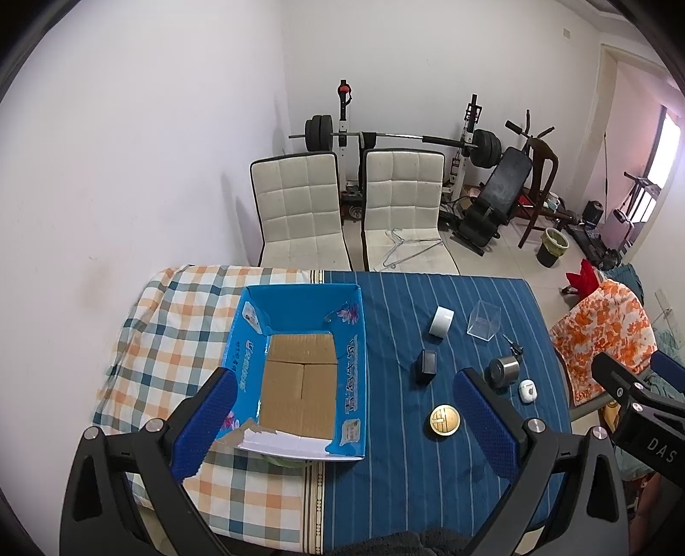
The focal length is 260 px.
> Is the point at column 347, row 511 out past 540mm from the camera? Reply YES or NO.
NO.
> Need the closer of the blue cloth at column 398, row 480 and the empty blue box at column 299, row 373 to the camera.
The blue cloth.
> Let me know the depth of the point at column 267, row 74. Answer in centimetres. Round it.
130cm.
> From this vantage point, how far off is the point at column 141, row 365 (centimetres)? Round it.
49cm.
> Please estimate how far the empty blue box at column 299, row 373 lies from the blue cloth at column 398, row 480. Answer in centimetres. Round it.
29cm.
